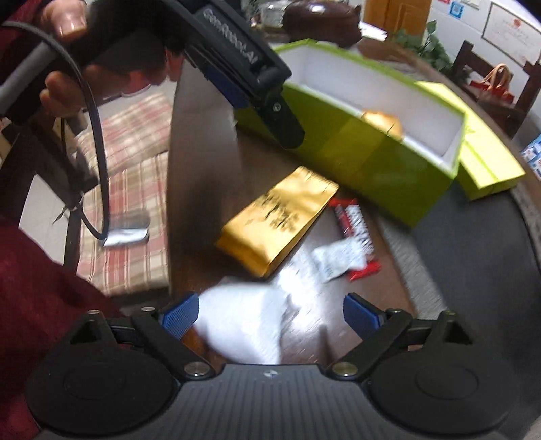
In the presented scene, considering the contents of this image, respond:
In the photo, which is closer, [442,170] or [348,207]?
[442,170]

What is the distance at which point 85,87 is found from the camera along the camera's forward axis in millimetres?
96

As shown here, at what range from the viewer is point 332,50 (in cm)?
31.8

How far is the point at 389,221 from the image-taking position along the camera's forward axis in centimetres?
26.2

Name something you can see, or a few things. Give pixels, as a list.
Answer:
- dark red sleeve (37, 281)

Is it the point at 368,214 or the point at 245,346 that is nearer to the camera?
the point at 245,346

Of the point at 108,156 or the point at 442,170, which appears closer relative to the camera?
the point at 442,170

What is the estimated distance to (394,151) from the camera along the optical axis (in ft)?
0.67

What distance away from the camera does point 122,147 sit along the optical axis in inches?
29.28

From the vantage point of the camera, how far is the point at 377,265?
0.23 m

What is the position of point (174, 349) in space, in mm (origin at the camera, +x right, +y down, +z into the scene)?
(-28, 34, 64)

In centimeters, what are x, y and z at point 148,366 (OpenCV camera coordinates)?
(-3.0, 3.3, 5.1)

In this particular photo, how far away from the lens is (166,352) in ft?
0.20

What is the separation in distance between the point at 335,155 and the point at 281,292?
16.0 cm

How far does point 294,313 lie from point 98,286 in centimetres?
53.0

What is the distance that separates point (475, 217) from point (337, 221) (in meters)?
0.23

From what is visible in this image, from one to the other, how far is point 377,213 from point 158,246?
0.49m

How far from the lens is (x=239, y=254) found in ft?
0.72
